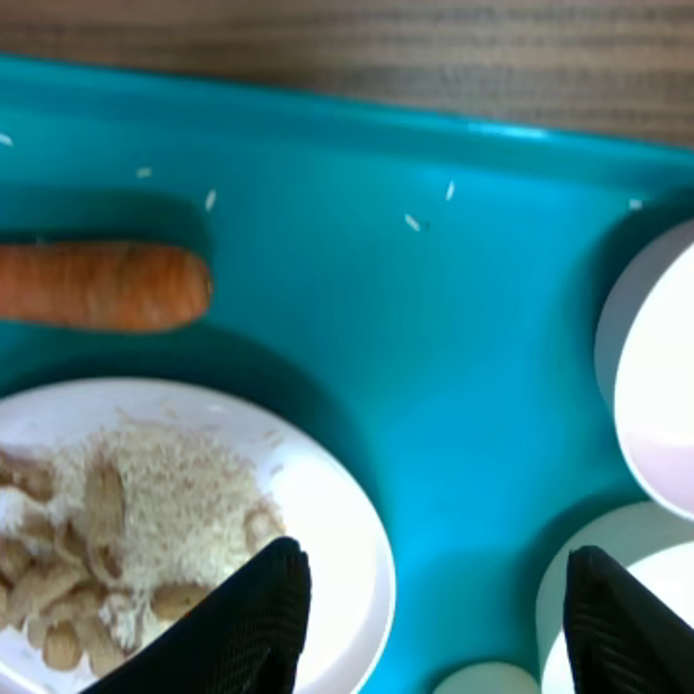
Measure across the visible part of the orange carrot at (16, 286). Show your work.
Physical size ≈ 2.2 cm
Edge pixels: (16, 245), (16, 319)
Size in the image = 319 - 245 = 74 px
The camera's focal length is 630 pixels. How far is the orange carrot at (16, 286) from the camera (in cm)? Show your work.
Depth = focal length · physical size / size in the image = 630 · 2.2 / 74 = 18.7 cm
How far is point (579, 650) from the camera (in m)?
0.09
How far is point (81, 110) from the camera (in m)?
0.19
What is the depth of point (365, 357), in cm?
23.6
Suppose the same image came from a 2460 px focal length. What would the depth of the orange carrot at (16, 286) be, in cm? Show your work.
Depth = focal length · physical size / size in the image = 2460 · 2.2 / 74 = 73.1 cm
